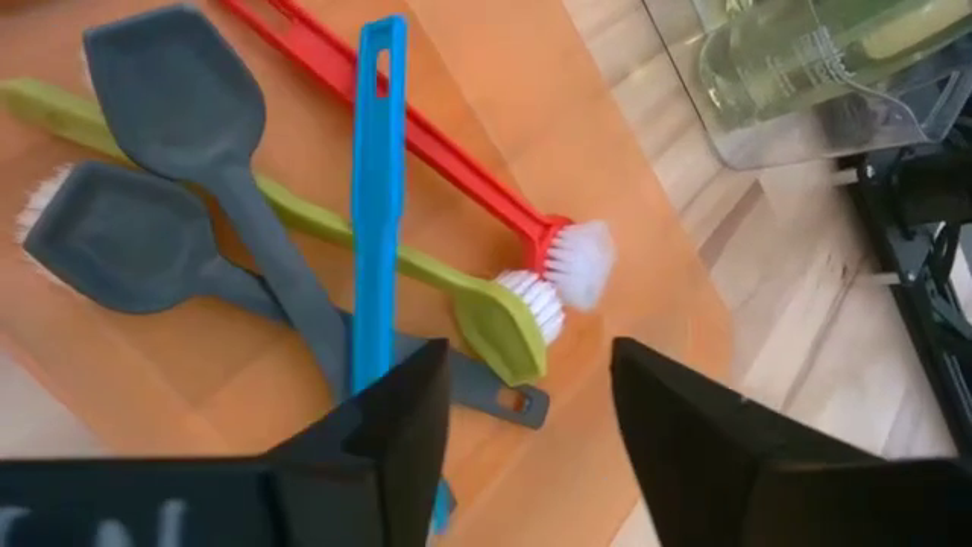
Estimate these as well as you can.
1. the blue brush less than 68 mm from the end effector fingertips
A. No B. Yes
A
